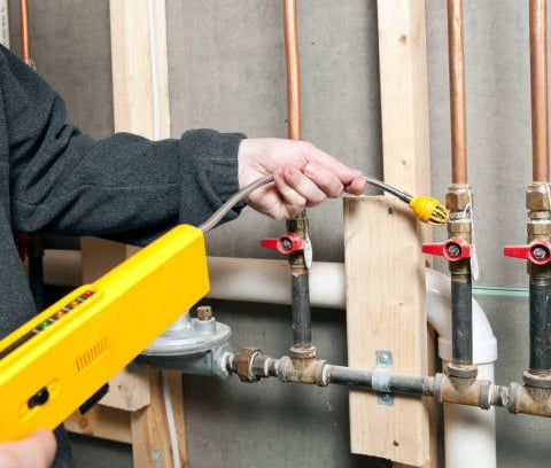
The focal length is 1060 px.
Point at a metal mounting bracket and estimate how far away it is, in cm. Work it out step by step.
Pixel: (382, 377)
Endpoints: (382, 350), (383, 404)
Span in the image = sqrt((383 - 382)**2 + (404 - 350)**2) = 54 px
Real span ~ 6.2 cm
Depth = focal length * real span / span in the image = 1060 * 6.2 / 54 = 121.7 cm
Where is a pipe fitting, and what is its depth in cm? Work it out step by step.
Pixel: (463, 391)
Endpoints: (434, 385), (491, 396)
Span in the image = sqrt((491 - 434)**2 + (396 - 385)**2) = 58 px
Real span ~ 6.3 cm
Depth = focal length * real span / span in the image = 1060 * 6.3 / 58 = 115.1 cm
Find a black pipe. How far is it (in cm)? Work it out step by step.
Pixel: (390, 380)
Endpoints: (326, 373), (432, 387)
Span in the image = sqrt((432 - 326)**2 + (387 - 373)**2) = 107 px
Real span ~ 12.0 cm
Depth = focal length * real span / span in the image = 1060 * 12.0 / 107 = 118.9 cm
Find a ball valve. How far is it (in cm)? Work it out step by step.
Pixel: (449, 249)
Endpoints: (421, 249), (470, 249)
Span in the image = 470 - 421 = 49 px
Real span ~ 5.2 cm
Depth = focal length * real span / span in the image = 1060 * 5.2 / 49 = 112.5 cm
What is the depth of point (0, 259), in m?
1.049
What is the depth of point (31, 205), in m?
1.158
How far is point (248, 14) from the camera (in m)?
1.396
